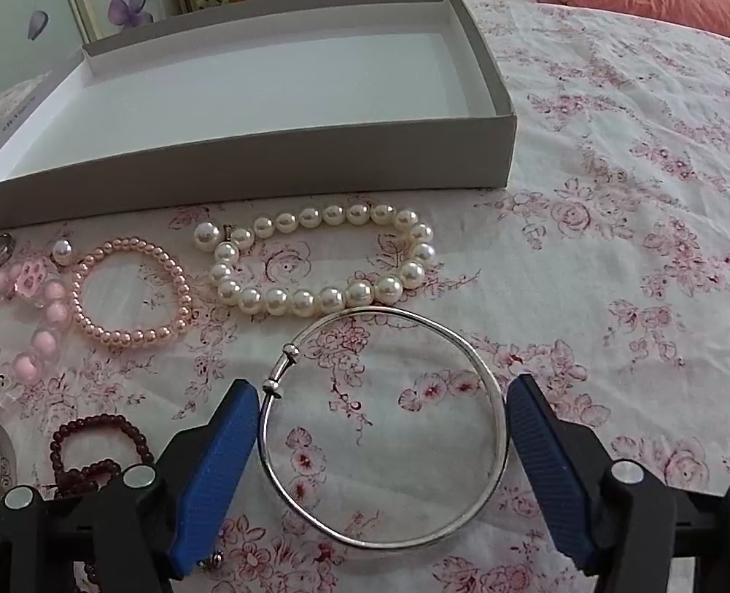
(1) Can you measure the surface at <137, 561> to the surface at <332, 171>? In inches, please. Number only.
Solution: 6
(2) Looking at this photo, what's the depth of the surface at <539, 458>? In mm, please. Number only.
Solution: 87
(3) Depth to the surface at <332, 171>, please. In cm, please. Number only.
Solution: 17
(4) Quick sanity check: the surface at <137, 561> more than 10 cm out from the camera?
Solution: nope
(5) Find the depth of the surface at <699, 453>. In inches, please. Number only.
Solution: 4
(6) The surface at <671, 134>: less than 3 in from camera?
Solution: nope
